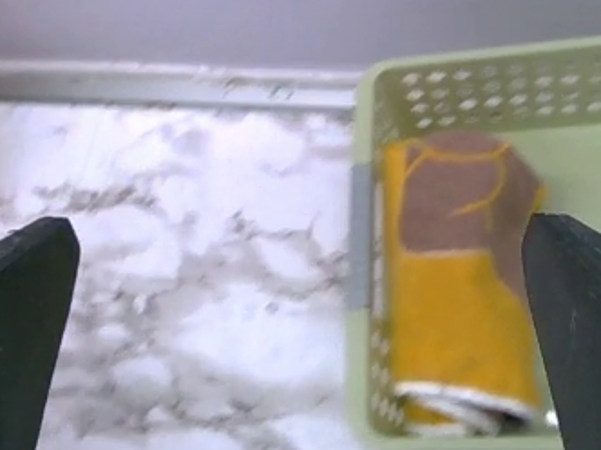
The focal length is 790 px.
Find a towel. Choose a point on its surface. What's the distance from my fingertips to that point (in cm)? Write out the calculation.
Where the fingertips would meet: at (301, 230), depth: about 14.9 cm
Towel: at (462, 187), depth: about 40.9 cm
Forward = object depth - fingertip depth = 40.9 - 14.9 = 26.0 cm
Right of the fingertips: about 7.2 cm
Down from the fingertips: about 0.9 cm
Straight-line distance = sqrt(forward^2 + right^2 + down^2) = sqrt(26.0^2 + 7.2^2 + 0.9^2) = 27.0 cm
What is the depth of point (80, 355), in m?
0.50
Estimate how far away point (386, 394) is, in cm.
38.8
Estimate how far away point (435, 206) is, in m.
0.41
